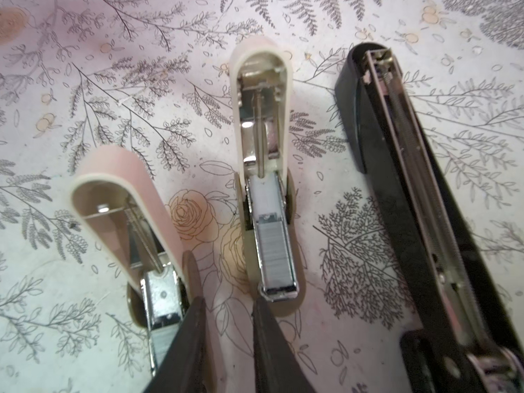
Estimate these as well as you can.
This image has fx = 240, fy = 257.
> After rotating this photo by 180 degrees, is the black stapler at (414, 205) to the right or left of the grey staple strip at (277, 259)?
left
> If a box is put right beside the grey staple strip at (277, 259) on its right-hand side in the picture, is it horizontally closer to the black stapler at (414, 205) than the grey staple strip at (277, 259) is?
yes
